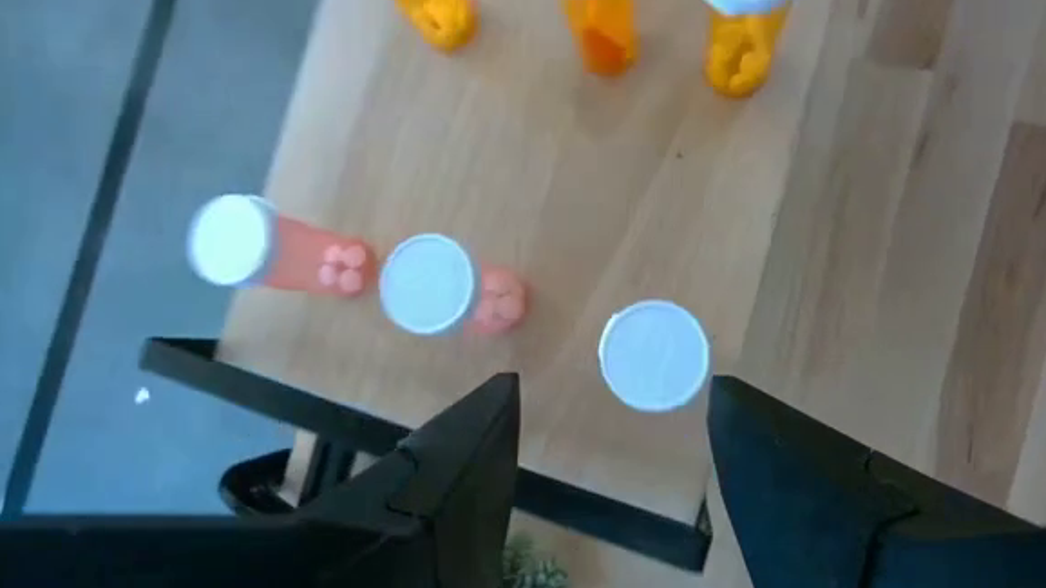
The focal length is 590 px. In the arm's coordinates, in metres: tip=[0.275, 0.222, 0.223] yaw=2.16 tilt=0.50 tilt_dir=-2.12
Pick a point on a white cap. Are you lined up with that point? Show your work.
White cap: pixel (654, 344)
Where the gripper would land: (644, 395)
Offset right in the image ≈ 0.002 m
Offset up in the image ≈ 0.012 m
Image right, in the arm's axes = (cos(yaw), sin(yaw)) = (cos(2.16), sin(2.16)) = (-0.556, 0.831)
Image up, in the arm's axes = (-sin(yaw), cos(yaw)) = (-0.831, -0.556)
Move = offset right · image right + offset up · image up = 0.002 · (-0.556, 0.831) + 0.012 · (-0.831, -0.556) = (-0.011, -0.005) m
Goal = tip + move = (0.275, 0.222) + (-0.011, -0.005) = (0.264, 0.217) m
Length of the move = √((-0.011)² + (-0.005)²) = 0.012 m
Lined up (within 0.02 m)? 0.012 < 0.02, so yes
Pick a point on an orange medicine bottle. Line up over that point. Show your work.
Orange medicine bottle: pixel (449, 6)
Where the gripper would land: (644, 395)
Offset right in the image ≈ -0.071 m
Offset up in the image ≈ 0.133 m
Image right, in the arm's axes = (cos(yaw), sin(yaw)) = (cos(2.16), sin(2.16)) = (-0.556, 0.831)
Image up, in the arm's axes = (-sin(yaw), cos(yaw)) = (-0.831, -0.556)
Move = offset right · image right + offset up · image up = -0.071 · (-0.556, 0.831) + 0.133 · (-0.831, -0.556) = (-0.071, -0.133) m
Goal = tip + move = (0.275, 0.222) + (-0.071, -0.133) = (0.204, 0.089) m
Length of the move = √((-0.071)² + (-0.133)²) = 0.151 m
Lined up already (within 0.02 m)? 0.151 ≥ 0.02, so no
